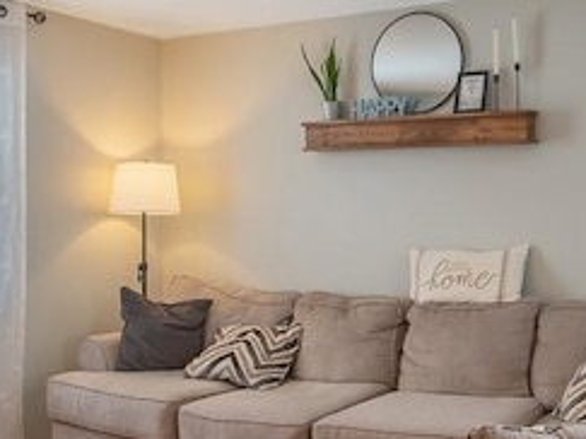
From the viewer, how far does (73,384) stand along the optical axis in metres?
3.60

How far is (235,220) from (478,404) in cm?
188

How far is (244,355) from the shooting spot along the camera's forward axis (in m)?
3.62

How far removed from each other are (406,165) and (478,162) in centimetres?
38

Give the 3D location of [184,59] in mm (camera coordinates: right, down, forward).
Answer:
(-601, -916, 4669)

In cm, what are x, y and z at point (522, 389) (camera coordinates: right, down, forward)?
(94, 69, 317)

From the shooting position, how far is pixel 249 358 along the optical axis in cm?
361

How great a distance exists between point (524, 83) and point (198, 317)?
192 cm

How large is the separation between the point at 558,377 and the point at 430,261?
0.89 m

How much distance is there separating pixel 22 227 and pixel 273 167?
4.18 ft

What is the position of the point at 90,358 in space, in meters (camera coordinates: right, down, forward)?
(-0.93, 0.65, 3.86)

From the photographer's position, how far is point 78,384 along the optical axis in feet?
11.8

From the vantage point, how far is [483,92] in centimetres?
362

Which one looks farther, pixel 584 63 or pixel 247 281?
pixel 247 281

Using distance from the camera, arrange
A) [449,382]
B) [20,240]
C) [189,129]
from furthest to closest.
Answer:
[189,129], [20,240], [449,382]

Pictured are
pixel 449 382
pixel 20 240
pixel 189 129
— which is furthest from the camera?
pixel 189 129

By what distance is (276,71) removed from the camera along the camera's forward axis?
4328 mm

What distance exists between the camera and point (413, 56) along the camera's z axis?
3863 millimetres

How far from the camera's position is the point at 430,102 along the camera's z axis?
3808mm

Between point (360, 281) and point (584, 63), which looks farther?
point (360, 281)

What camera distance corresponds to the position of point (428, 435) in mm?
2733

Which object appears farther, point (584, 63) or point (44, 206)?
point (44, 206)

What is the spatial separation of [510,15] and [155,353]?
2.27 m
